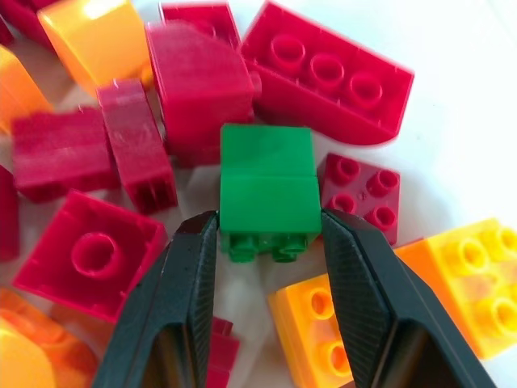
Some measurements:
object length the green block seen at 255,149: 2.9 cm
